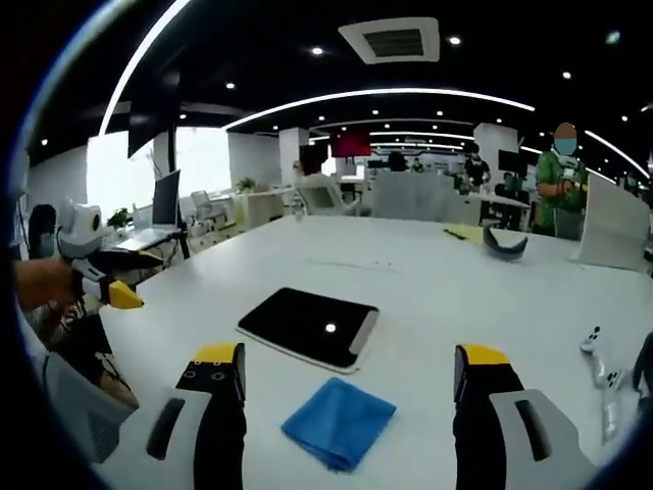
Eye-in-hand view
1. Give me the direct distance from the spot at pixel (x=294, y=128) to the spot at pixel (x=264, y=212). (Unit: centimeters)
327 cm.
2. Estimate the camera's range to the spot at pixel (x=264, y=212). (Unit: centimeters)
398 cm.
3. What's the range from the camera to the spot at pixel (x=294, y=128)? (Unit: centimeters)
554 cm.
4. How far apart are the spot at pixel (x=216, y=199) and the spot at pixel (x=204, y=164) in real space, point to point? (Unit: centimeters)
130 cm.
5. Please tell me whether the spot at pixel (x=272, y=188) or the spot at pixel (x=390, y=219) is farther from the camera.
The spot at pixel (x=272, y=188).
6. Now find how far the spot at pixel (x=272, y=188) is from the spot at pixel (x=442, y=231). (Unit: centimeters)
410 cm.
